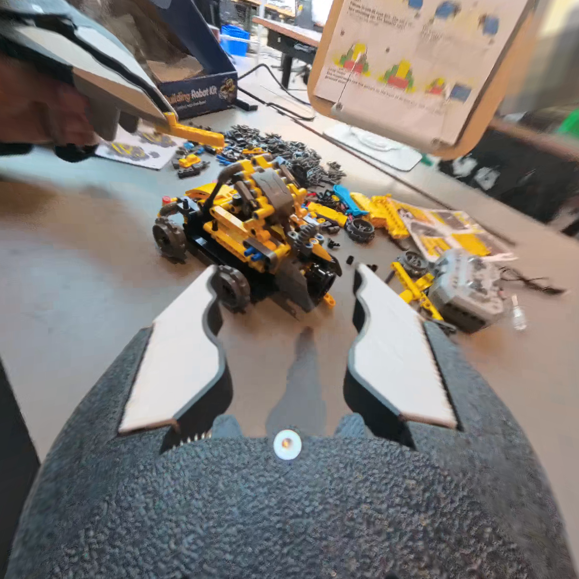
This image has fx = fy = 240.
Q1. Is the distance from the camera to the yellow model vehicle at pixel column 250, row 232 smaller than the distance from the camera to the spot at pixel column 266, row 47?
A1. yes

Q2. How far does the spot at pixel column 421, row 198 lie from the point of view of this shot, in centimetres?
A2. 45.8 cm

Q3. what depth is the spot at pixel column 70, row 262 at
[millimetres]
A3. 212 mm

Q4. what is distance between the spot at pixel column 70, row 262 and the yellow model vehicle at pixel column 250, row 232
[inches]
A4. 6.4 in

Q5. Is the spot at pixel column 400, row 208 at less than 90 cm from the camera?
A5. yes

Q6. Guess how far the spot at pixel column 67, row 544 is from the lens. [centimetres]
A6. 4.2 cm

